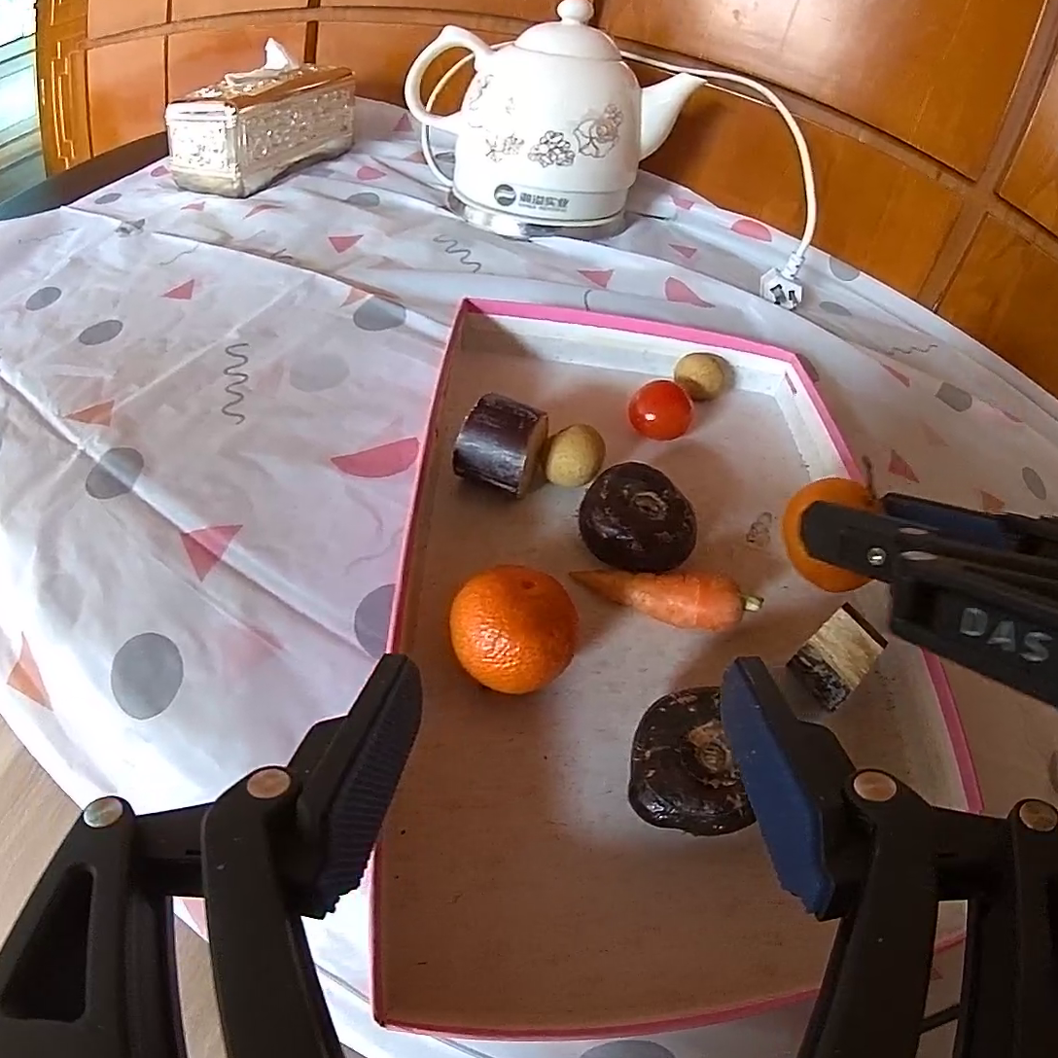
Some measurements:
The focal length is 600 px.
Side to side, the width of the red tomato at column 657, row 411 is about three centimetres.
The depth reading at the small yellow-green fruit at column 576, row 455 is twenty-three centimetres.
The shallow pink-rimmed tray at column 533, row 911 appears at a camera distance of fourteen centimetres.
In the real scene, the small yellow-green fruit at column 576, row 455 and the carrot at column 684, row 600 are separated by seven centimetres, point to point.
